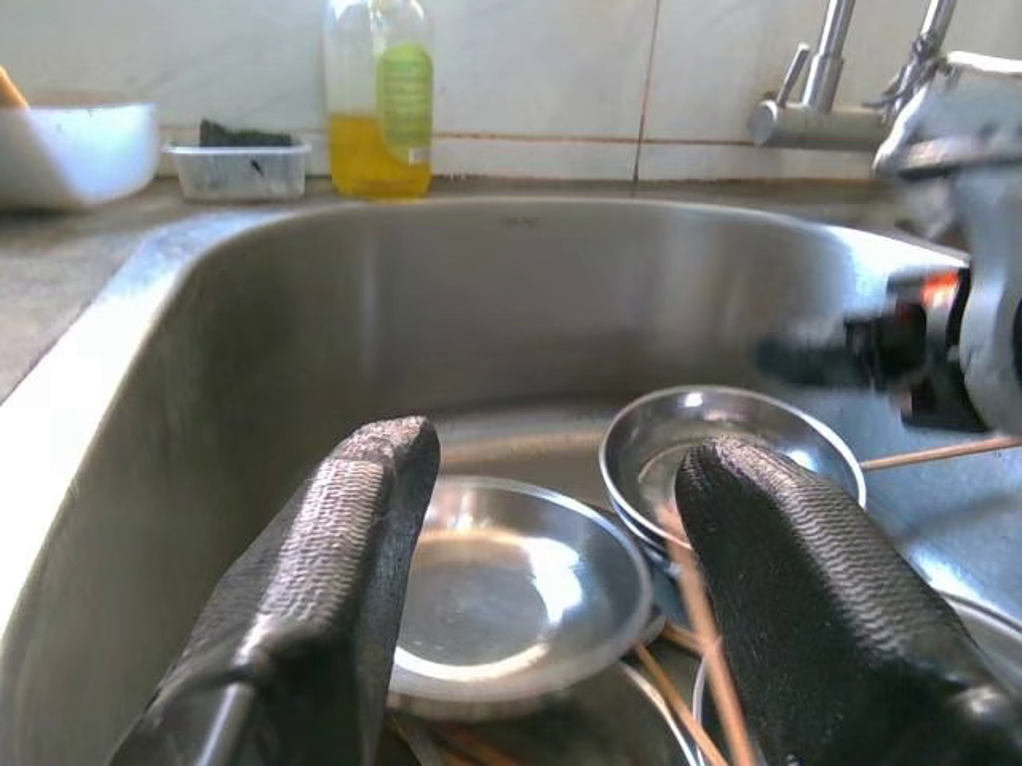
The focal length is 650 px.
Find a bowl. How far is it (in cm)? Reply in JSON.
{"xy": [83, 155], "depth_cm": 35.0}
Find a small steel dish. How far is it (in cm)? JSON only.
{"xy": [530, 594], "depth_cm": 40.4}
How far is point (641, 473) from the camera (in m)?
0.439
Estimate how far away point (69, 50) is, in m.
0.415
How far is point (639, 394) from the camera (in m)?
0.557
